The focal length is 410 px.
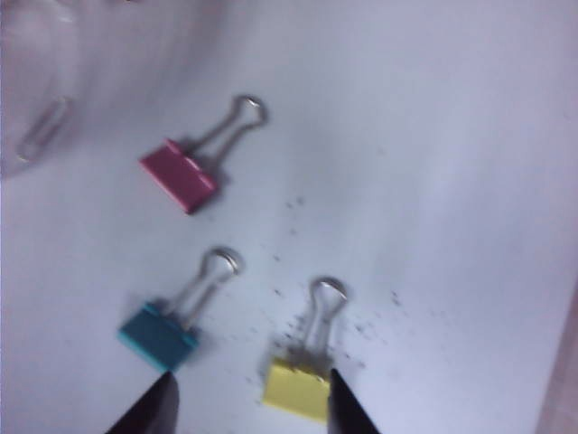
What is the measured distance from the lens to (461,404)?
0.157m

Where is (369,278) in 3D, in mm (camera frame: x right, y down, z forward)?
(29, 24, 158)

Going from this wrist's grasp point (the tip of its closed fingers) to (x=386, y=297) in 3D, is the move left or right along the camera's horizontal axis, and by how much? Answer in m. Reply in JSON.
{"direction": "right", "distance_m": 0.044}

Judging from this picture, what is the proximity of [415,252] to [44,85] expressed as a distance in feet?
0.518

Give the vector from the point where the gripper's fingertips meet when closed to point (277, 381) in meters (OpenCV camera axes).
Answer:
(0.003, 0.022, 0.053)

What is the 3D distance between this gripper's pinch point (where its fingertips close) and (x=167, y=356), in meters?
0.064

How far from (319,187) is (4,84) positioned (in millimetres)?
130

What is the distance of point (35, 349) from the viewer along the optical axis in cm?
16.1

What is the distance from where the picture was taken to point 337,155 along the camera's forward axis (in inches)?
6.22

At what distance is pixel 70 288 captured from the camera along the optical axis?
0.527ft

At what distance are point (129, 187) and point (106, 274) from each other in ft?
0.115

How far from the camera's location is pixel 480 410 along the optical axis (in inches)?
6.19

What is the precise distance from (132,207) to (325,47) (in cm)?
9.7

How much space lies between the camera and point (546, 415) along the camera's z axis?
157 millimetres

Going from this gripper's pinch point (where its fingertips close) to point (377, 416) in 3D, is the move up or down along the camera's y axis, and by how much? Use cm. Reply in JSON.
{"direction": "down", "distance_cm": 4.0}

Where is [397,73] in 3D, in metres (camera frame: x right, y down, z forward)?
(0.040, -0.054, 0.158)

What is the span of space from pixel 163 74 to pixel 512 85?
0.133 metres

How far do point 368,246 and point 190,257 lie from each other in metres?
0.069

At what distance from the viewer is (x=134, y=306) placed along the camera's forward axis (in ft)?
0.525

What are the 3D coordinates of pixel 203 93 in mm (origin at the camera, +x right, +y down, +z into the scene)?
(-35, -47, 159)

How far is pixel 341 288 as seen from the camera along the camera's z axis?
0.518 ft

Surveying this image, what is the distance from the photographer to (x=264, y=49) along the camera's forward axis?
0.521 feet
